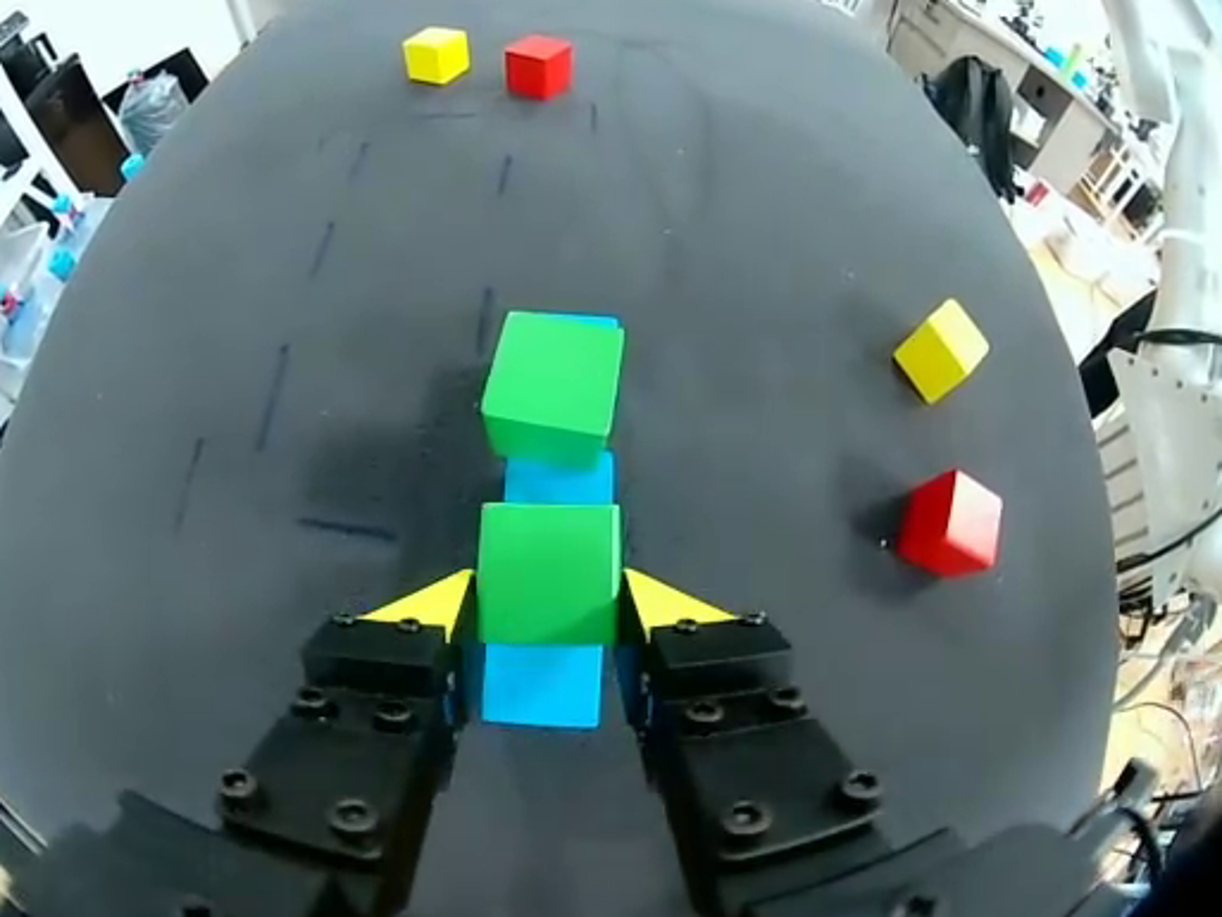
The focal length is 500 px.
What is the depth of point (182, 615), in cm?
14.1
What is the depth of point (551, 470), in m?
0.140
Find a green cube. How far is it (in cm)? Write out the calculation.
Location: (549, 556)
Opposite edges: (477, 574), (620, 574)
Size in the image = 620 - 477 = 143 px
True size ≈ 2.9 cm
Depth = focal length × true size / size in the image = 500 × 2.9 / 143 = 10.1 cm
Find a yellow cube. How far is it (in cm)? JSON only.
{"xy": [944, 351], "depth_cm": 16.4}
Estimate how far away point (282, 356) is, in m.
0.192
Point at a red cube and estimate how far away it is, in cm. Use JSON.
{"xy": [537, 60], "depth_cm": 24.9}
